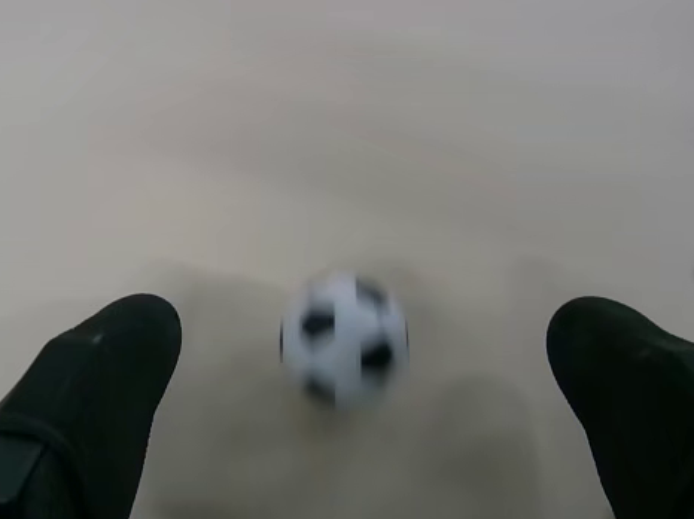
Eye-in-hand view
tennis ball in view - No.
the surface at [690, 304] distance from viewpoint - 5 inches.
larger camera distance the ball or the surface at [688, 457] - The ball.
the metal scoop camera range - Can't see any metal scoop.
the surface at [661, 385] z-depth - 3 inches.
